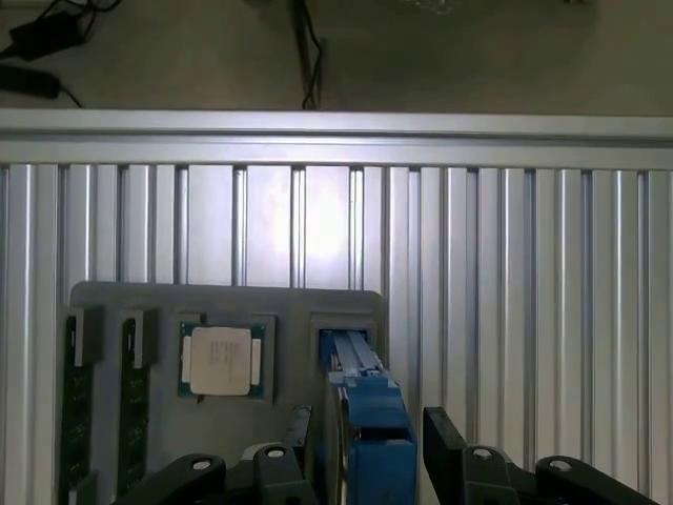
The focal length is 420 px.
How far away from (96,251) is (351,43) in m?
1.049

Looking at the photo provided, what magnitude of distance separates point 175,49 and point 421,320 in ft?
3.761

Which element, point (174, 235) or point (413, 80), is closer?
point (174, 235)

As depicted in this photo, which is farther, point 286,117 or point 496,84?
point 496,84

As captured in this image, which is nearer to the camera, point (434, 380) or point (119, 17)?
point (434, 380)

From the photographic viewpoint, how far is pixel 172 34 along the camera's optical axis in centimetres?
111.8

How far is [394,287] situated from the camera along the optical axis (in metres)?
0.279

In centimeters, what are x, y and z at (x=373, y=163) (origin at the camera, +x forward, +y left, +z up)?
(28.1, -2.6, 6.4)

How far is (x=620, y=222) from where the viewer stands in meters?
0.285

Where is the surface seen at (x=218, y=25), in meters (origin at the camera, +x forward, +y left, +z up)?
(1.123, 0.322, 0.634)

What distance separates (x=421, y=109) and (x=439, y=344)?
0.977 metres

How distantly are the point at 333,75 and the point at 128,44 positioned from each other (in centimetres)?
56.3

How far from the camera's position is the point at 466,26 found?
3.728ft

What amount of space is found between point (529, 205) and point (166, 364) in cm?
26.8

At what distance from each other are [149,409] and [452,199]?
0.808ft

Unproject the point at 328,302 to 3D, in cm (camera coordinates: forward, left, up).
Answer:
(27.3, 0.5, -3.0)

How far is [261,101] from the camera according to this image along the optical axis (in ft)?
3.663

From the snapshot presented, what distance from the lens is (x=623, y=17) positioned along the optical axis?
1.155 m

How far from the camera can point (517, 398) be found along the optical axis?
0.918 ft

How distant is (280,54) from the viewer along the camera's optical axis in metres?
1.123

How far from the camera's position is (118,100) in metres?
1.108
